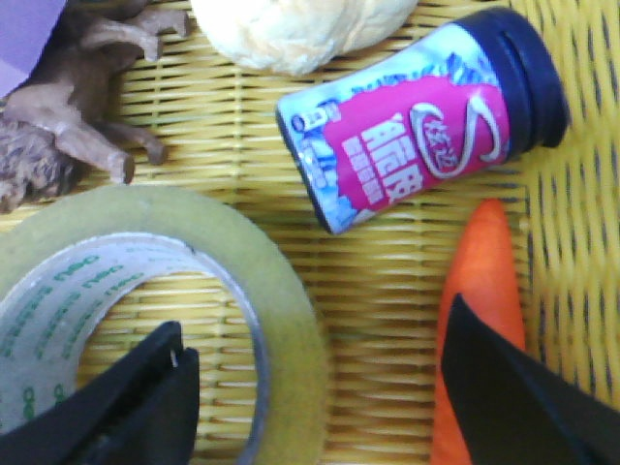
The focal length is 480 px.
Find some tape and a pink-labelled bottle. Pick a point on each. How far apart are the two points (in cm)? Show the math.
Tape: pixel (287, 292), depth ≈ 12.8 cm
Pink-labelled bottle: pixel (418, 125), depth ≈ 14.3 cm
Difference in the image plane ≈ 6.1 cm
Depth difference = 14.3 - 12.8 = 1.5 cm
Total distance = sqrt(difference in the image plane^2 + depth difference^2) = sqrt(6.1^2 + 1.5^2) = 6.3 cm
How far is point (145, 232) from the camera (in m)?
0.136
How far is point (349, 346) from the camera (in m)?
0.173
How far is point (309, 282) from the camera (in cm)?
18.1
